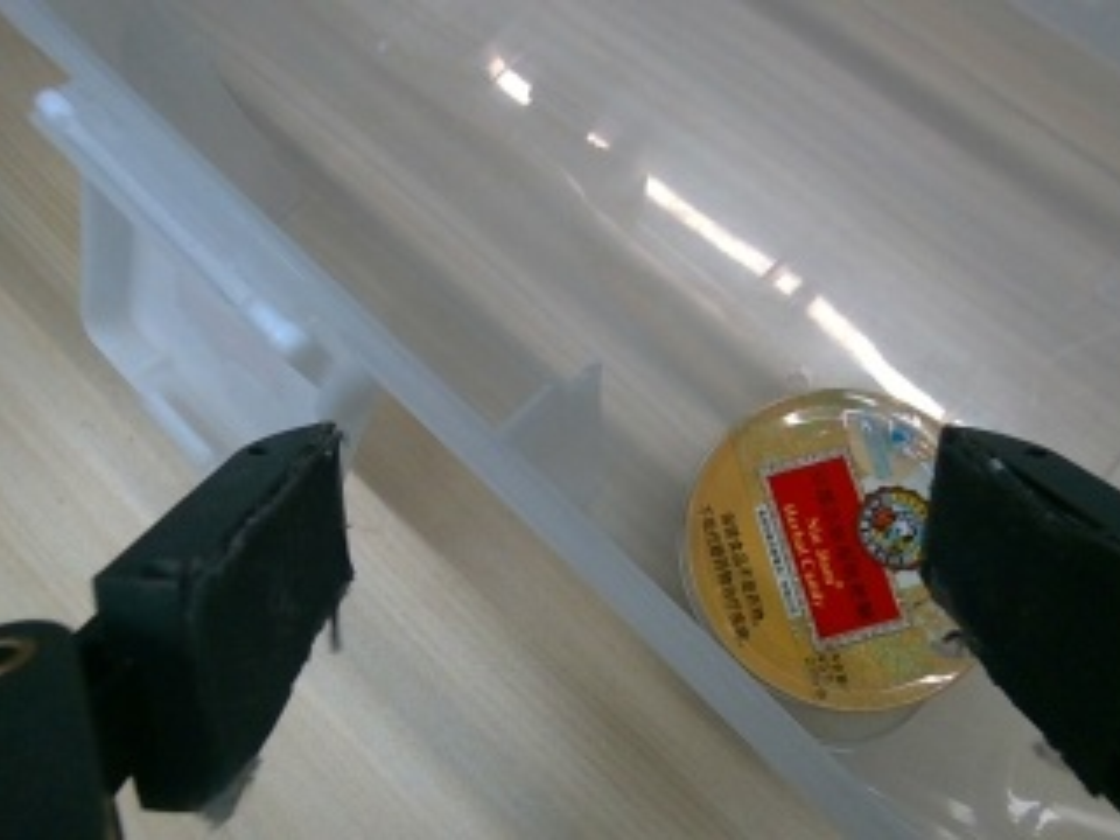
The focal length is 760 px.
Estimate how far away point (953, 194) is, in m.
0.213
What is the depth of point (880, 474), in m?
0.166
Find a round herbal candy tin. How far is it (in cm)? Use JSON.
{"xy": [810, 498], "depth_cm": 16.5}
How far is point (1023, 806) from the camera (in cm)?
17.4
